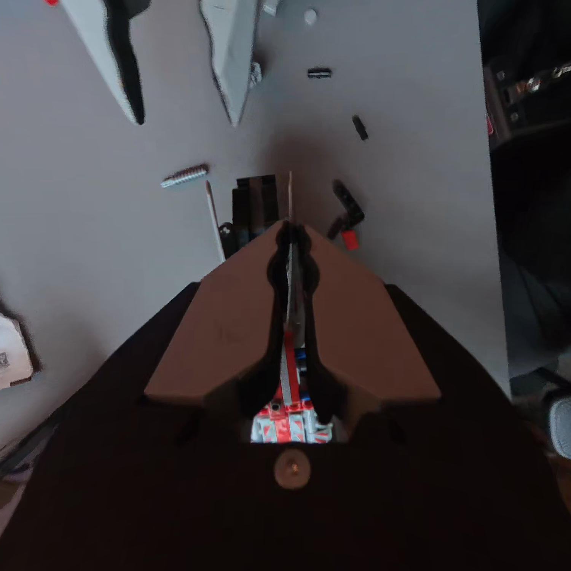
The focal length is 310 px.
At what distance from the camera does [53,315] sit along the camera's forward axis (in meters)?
0.243

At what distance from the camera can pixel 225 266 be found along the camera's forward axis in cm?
10.3

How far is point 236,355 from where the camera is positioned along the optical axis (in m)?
0.076

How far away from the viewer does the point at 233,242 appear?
15.7 cm

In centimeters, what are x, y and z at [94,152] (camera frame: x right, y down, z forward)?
(-13.8, -9.7, 21.7)

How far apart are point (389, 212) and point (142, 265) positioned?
19.1 cm

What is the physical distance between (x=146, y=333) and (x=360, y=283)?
0.062 metres

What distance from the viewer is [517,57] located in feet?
0.799

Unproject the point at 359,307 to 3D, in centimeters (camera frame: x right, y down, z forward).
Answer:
(2.1, 0.6, 8.7)

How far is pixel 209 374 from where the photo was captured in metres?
0.072

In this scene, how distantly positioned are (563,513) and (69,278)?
0.281m

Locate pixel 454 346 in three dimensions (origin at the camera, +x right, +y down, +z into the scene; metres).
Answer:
(0.042, 0.015, 0.076)

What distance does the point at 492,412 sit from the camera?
0.208 feet

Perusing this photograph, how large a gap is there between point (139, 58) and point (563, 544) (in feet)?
0.951

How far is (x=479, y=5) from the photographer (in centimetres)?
27.4

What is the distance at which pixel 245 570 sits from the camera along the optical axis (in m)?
0.044
